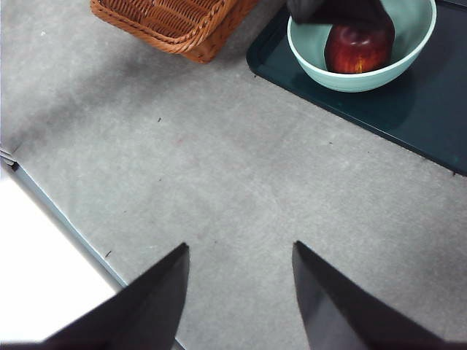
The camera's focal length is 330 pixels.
What sign is the dark tray at 417,111's horizontal offset from centre if leftward counts as positive, negative or positive?
Answer: negative
A puck slides from the teal bowl at 414,16 horizontally toward the right border of the image. Will it go over the image's central vertical line?
Answer: no
